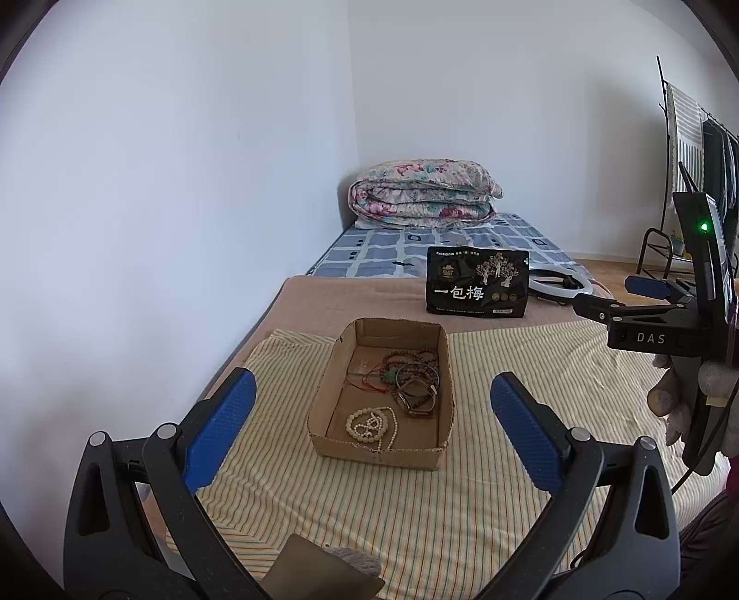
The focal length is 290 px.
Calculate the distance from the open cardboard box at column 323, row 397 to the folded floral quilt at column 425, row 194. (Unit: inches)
44.8 inches
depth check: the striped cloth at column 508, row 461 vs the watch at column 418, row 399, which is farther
the watch
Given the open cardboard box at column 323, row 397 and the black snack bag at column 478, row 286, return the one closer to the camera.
the open cardboard box
